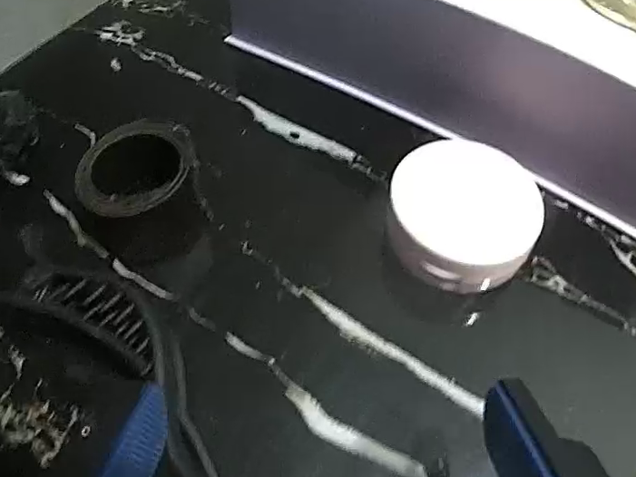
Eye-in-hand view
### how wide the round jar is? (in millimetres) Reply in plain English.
Around 48 millimetres across.

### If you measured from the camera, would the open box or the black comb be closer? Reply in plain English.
The black comb.

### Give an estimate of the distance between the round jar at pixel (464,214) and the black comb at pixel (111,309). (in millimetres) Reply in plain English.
Roughly 108 millimetres in a straight line.

